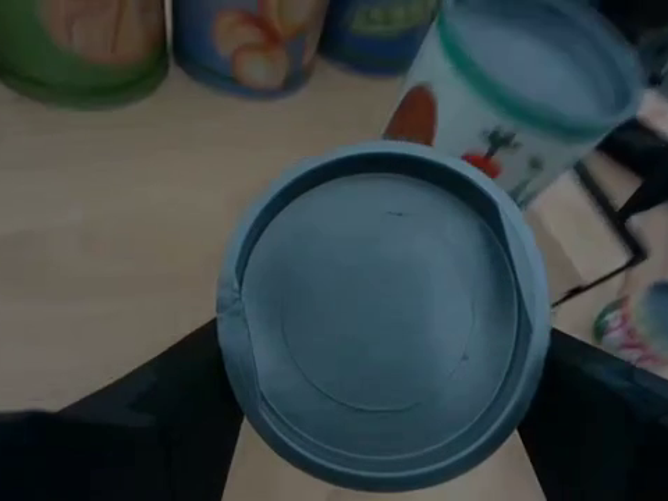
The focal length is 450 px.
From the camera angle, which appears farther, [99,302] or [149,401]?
[99,302]

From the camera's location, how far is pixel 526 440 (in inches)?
3.48

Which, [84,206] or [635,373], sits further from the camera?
[84,206]

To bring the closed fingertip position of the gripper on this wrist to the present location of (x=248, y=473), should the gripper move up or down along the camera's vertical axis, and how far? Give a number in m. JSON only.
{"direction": "down", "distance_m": 0.110}

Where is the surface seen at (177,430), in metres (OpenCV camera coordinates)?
(-0.022, 0.025, 0.062)

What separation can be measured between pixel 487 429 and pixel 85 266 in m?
0.13

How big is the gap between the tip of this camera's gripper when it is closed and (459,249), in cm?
3.1

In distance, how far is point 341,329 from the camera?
89mm

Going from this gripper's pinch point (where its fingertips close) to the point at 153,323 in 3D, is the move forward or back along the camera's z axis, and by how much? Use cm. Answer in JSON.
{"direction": "forward", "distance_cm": 3.4}

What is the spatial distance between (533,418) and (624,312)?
0.33m

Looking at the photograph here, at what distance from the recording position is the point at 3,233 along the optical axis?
144mm

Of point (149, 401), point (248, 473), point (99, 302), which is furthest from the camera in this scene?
point (248, 473)

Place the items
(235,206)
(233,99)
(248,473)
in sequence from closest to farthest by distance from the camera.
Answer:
(235,206)
(233,99)
(248,473)

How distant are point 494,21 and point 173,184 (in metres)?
0.13

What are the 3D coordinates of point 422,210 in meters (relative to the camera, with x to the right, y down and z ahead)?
(0.018, -0.008, 0.092)

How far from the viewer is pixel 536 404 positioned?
8.4cm

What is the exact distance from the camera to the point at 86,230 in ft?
0.50

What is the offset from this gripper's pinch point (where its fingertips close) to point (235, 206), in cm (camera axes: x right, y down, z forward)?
(-4.8, -3.7, 6.3)

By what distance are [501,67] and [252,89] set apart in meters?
0.10

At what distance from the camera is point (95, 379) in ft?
0.43

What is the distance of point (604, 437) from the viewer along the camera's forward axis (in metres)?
0.07

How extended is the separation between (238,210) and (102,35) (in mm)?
73

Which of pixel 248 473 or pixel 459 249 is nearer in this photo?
pixel 459 249

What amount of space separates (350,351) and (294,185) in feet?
0.11

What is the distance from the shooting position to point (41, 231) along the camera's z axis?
147mm

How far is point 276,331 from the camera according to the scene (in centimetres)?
8.8

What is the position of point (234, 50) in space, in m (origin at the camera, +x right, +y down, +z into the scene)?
(-0.039, -0.079, 0.178)
